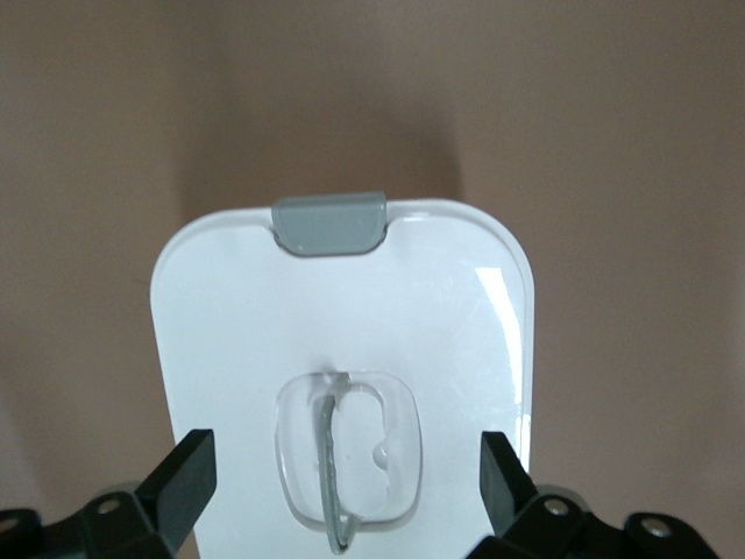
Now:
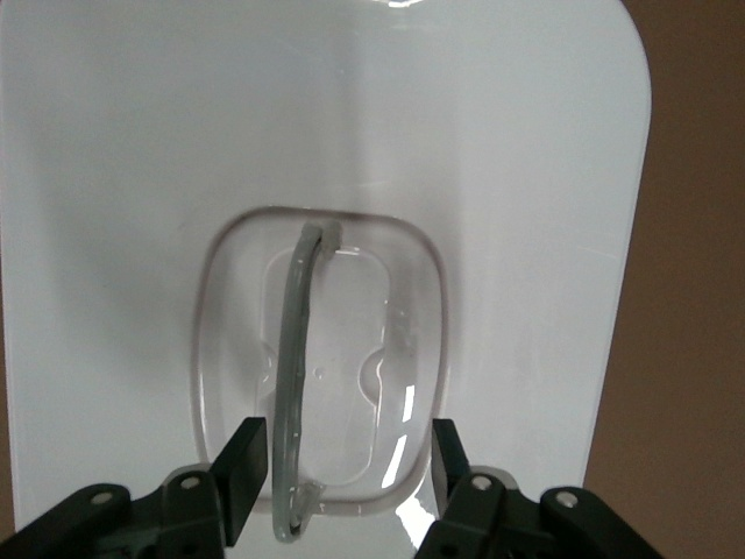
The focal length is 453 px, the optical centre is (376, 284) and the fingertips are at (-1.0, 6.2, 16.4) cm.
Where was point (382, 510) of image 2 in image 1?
[398, 527]
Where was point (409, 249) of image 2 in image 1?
[392, 382]
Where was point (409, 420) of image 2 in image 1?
[407, 476]
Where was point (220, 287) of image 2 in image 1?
[285, 419]
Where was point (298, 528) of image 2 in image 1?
[346, 545]
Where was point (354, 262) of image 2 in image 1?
[360, 394]
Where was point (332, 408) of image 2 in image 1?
[360, 475]
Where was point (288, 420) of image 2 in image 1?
[327, 483]
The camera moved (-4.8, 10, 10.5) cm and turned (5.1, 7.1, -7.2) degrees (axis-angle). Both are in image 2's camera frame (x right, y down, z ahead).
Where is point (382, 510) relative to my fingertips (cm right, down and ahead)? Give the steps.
Match in image 1: (398, 527)
Lens distortion: small
Corrected for the turn = (398, 527) rotated by (-5.1, -7.1, 7.2) degrees = (306, 581)
Parallax in x = 306 − 382 = -76 px
Pixels from centre = 306 − 376 = -70 px
Depth = (focal length × move right − pixels from centre × move ahead) ÷ parallax = (453 × (-4.8) − (-70) × 10.5) ÷ (-76) = (-2174.4 − (-735)) ÷ (-76) = -1439.4 ÷ (-76) = 18.9 cm
Right of the camera = (x − centre x) × depth ÷ focal length = (382 − 376) × 18.9 ÷ 453 = 0.3 cm
Down from the camera = (y − centre y) × depth ÷ focal length = (510 − 284) × 18.9 ÷ 453 = 9.4 cm
Offset = (right, down, depth) − fingertips = (0.3, 9.4, 18.9) − (-1.0, 6.2, 16.4) = (1.3, 3.2, 2.5) cm
Is that point where the fingertips would close? no
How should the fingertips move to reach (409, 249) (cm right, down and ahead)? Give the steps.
Match in image 1: (392, 382)
Lens distortion: small
Corrected for the turn = (392, 382) rotated by (-5.1, -7.1, 7.2) degrees = (320, 423)
Parallax in y = 423 − 249 = 174 px
Pixels from centre = 423 − 284 = 139 px
Depth = (focal length × move down − pixels from centre × move ahead) ÷ parallax = (453 × 10 − 139 × 10.5) ÷ 174 = (4530 − 1459.5) ÷ 174 = 3070.5 ÷ 174 = 17.6 cm
Right of the camera = (x − centre x) × depth ÷ focal length = (409 − 376) × 17.6 ÷ 453 = 1.3 cm
Down from the camera = (y − centre y) × depth ÷ focal length = (249 − 284) × 17.6 ÷ 453 = -1.4 cm
Offset = (right, down, depth) − fingertips = (1.3, -1.4, 17.6) − (-1.0, 6.2, 16.4) = (2.3, -7.6, 1.2) cm
Is that point where the fingertips would close? no
